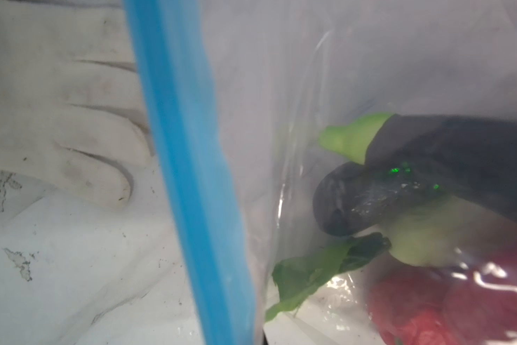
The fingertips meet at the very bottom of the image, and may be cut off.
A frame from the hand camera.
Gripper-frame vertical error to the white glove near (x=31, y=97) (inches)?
You'd move 3.1 inches up.

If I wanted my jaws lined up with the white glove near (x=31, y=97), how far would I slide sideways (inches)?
Best guess: 5.6 inches left.

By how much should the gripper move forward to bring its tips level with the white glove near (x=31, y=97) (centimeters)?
Approx. 10.9 centimeters.

